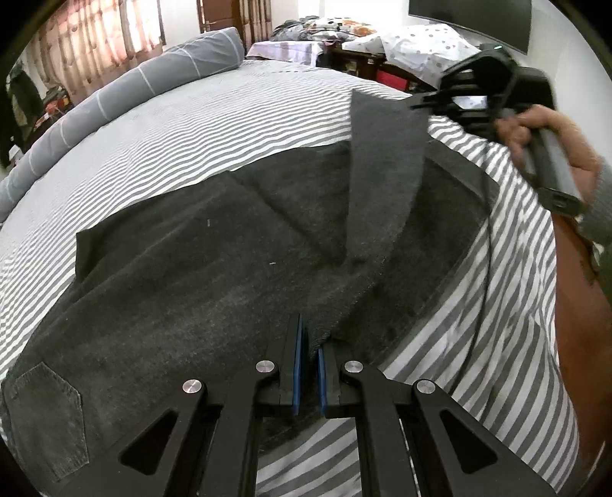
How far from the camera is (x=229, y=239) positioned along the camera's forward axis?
182 millimetres

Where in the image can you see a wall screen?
(470,19)

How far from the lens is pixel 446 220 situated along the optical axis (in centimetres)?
20.3

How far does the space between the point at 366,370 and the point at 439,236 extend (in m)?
0.166

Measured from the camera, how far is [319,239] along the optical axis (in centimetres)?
18.3

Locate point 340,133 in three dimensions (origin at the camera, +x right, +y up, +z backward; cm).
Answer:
(4.7, 17.5, -29.5)

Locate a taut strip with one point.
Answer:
(382, 172)

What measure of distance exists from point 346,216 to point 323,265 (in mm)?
53

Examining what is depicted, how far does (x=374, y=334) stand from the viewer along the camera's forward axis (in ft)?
0.478

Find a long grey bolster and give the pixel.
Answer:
[126, 91]

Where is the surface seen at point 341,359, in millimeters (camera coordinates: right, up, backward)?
(14, -39, -86)

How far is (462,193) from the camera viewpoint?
0.229 metres

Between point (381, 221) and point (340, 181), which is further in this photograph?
point (340, 181)

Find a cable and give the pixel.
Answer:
(489, 267)

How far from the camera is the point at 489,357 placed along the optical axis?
138mm

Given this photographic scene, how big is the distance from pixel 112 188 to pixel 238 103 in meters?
0.302

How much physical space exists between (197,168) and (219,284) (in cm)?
17.4

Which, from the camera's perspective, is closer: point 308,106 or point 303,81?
point 308,106

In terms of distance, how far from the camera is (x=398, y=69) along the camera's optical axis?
3.512 ft

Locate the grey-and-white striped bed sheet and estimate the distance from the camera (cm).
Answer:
(229, 126), 32.3 cm

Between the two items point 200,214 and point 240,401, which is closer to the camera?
point 240,401

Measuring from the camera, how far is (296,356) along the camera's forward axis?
0.085m
